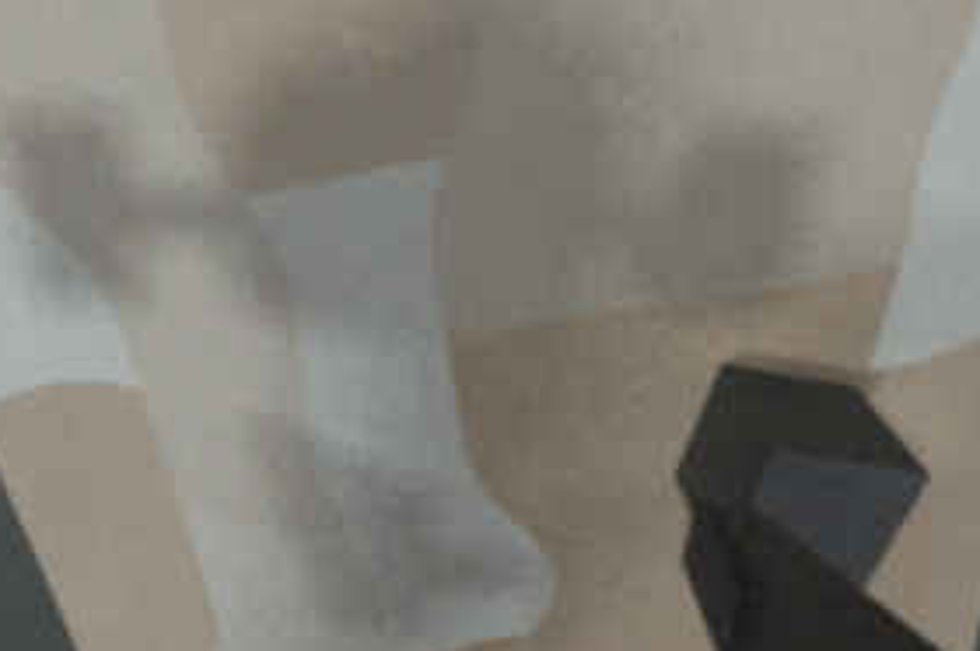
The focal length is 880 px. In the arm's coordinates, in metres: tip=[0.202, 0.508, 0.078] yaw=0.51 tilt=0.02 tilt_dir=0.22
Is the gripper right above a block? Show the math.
Block: pixel (803, 463)
Going straight down, the gripper lands at: (347, 293)
Gap right in the picture: about 0.083 m
Gap up in the picture: about -0.017 m
Picture right, in the arm's axes = (cos(yaw), sin(yaw)) = (cos(0.51), sin(0.51)) = (0.873, 0.488)
Picture up, in the arm's axes = (-sin(yaw), cos(yaw)) = (-0.488, 0.873)
Move = gap right * picture right + gap up * picture up = 0.083 * (0.873, 0.488) + (-0.017) * (-0.488, 0.873) = (0.081, 0.026) m
Goal = tip + move = (0.202, 0.508) + (0.081, 0.026) = (0.283, 0.534) m
Distance to move = sqrt(0.081^2 + 0.026^2) = 0.085 m
Lined up (within 0.02 m)? 0.085 >= 0.02, so no
